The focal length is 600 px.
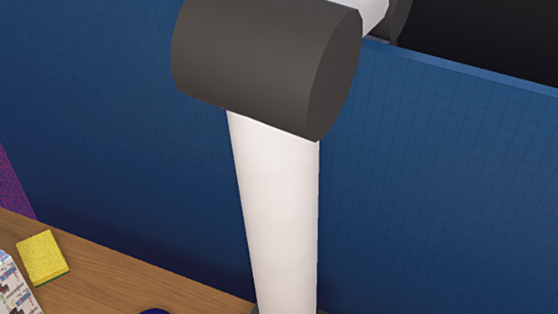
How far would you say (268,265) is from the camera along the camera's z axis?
0.696 meters

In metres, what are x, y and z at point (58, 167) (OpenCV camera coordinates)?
(-0.525, 0.024, 1.452)

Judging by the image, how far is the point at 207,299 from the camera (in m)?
1.162

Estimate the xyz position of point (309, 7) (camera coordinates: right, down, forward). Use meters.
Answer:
(0.023, -0.111, 0.444)

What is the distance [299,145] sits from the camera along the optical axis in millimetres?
527

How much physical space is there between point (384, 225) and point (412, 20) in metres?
0.758

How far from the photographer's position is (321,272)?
1.304 metres

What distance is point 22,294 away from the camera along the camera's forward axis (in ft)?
3.464

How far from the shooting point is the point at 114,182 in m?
1.397

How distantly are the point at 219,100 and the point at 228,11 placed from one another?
0.070 m

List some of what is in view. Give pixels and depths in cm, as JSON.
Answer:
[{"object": "sponge", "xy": [42, 258], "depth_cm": 119.8}]

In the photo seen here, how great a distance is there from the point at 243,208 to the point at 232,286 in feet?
2.998

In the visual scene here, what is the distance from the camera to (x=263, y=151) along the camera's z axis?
52.5cm

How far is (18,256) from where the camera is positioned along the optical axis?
123.0 cm
